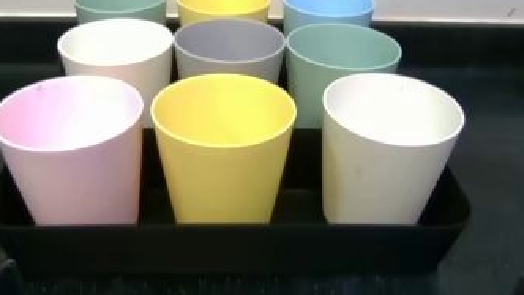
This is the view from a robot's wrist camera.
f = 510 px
Scanning the photo from left to right, which object comes up first: the pink cup at [67, 122] or the yellow cup at [224, 114]?

the pink cup

Dragging a cursor across the photo from the left edge to the right edge, which would it pass first, the yellow cup at [224, 114] or the white cup at [393, 123]?

the yellow cup

